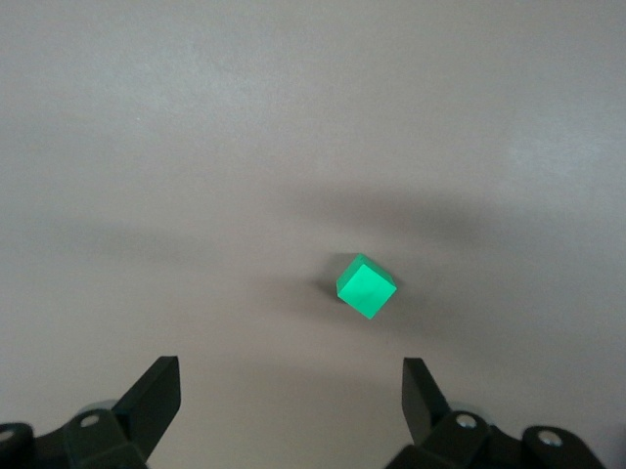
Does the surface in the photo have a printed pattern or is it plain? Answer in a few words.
Plain, with soft shadows
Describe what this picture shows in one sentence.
A small green cube sits on a plain greyish surface, with two black gripper fingers visible at the bottom of the view.
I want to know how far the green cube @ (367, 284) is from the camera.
29.4 centimetres
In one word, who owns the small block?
Unknown
